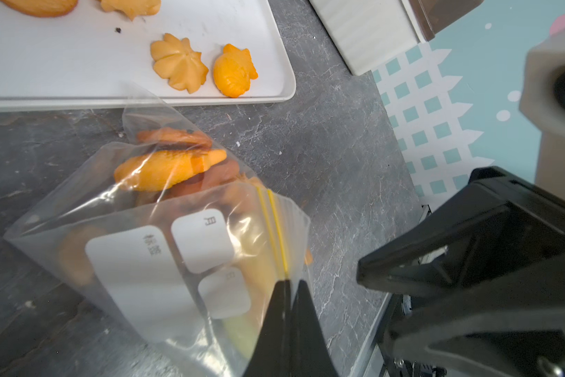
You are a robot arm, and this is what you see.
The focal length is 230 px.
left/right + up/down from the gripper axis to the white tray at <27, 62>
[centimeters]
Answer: The sideways and vertical offset from the gripper's axis to the white tray at <27, 62> is 13.5 cm left and 7.7 cm up.
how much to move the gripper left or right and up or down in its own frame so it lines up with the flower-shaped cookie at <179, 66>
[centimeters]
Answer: Move the gripper 8.1 cm left and 6.9 cm up.
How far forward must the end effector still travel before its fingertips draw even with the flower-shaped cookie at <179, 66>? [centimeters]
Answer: That'd be 12.4 cm.
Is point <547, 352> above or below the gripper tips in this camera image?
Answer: In the camera image, point <547, 352> is below the gripper tips.
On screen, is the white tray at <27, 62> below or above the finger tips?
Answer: In the picture, the white tray at <27, 62> is above the finger tips.
